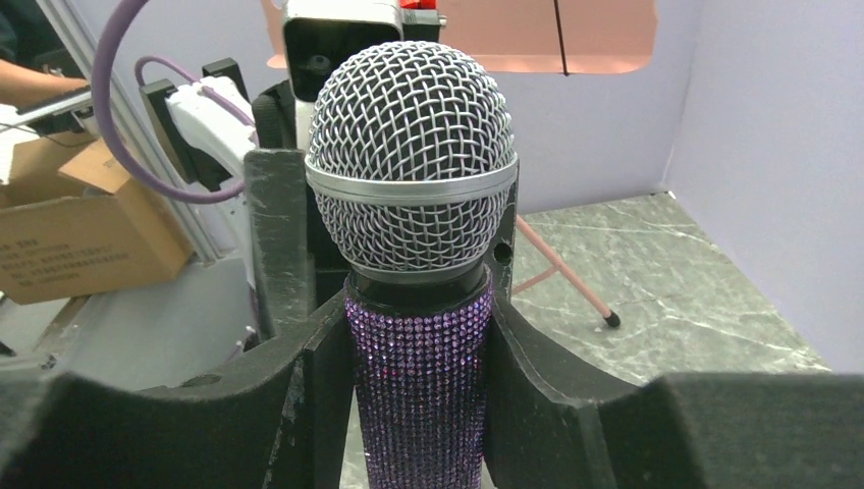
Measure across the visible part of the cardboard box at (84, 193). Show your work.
Physical size ≈ 32.8 cm
Opposite edges: (76, 135), (99, 292)
Size in pixels = √((99 - 76)² + (292 - 135)²) = 159 px
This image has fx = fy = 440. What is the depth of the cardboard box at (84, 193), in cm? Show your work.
Distance from the camera = focal length · physical size / size in pixels = 440 · 32.8 / 159 = 90.8 cm
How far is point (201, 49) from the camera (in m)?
0.726
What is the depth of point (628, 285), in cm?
74.9
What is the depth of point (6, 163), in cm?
89.7
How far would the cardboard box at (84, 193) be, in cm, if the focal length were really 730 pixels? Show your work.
Distance from the camera = focal length · physical size / size in pixels = 730 · 32.8 / 159 = 150.6 cm
